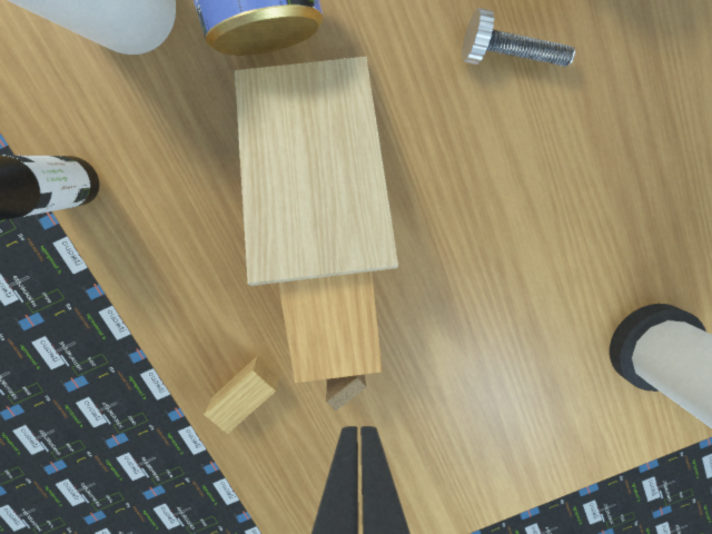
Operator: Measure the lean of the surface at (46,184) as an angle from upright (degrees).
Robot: approx. 0 deg
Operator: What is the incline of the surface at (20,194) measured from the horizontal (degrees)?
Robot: approx. 72 deg
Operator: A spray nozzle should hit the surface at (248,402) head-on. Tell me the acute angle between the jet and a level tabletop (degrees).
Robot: approx. 90 deg
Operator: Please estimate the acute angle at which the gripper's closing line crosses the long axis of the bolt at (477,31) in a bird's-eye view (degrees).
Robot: approx. 11 deg
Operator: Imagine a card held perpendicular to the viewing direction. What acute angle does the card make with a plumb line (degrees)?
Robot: approx. 75 deg
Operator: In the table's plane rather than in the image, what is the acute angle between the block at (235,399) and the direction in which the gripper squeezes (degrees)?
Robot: approx. 42 deg
